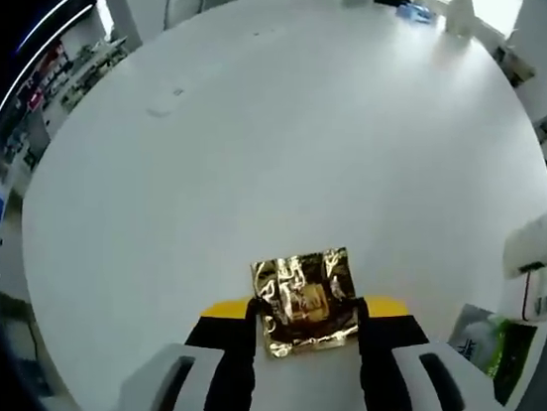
Need to know if the surface at (340, 126) is further from the camera than the surface at (186, 280). Write 1 for yes and 0 for no.
=> 1
Depth estimate for the surface at (395, 69), please. Don't use digits.
=> twenty-one centimetres
For my depth test, please say which of the surface at (340, 43) and the surface at (414, 86) is the farther object.
=> the surface at (340, 43)
What's the depth of the surface at (181, 62) in this frame? Don't use digits.
=> twenty-nine centimetres
